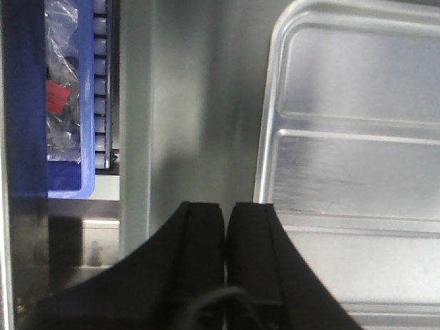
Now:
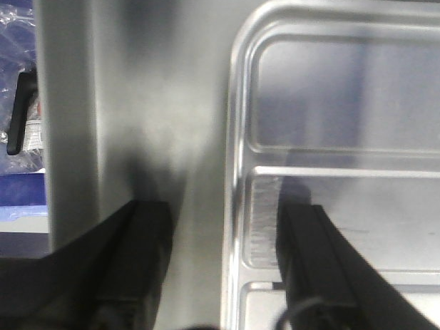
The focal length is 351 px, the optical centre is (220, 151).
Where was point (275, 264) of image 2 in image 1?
[292, 209]
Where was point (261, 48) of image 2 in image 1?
[291, 33]
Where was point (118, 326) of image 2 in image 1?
on the gripper
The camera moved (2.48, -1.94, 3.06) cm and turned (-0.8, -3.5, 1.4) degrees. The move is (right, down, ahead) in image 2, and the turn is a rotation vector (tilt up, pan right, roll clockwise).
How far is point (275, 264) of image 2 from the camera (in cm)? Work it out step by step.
In image 1: (292, 209)
Lens distortion: small
Without the rotation = (292, 209) rotated by (0.8, 3.5, -1.4) degrees = (316, 203)
Parallax in y = 203 − 264 = -61 px
Pixels from centre = 203 − 151 = 52 px
Depth = (focal length × move down − pixels from centre × move ahead) / parallax = (351 × (-1.94) − 52 × 3.06) / (-61) = (-680.94 − 159.12) / (-61) = -840.06 / (-61) = 13.8 cm
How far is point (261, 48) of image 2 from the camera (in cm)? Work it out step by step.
In image 1: (291, 33)
Lens distortion: small
Without the rotation = (291, 33) rotated by (0.8, 3.5, -1.4) degrees = (311, 24)
Parallax in x = 311 − 261 = 50 px
Pixels from centre = 311 − 220 = 91 px
Depth = (focal length × move right − pixels from centre × move ahead) / parallax = (351 × 2.48 − 91 × 3.06) / 50 = (870.48 − 278.46) / 50 = 592.02 / 50 = 11.8 cm
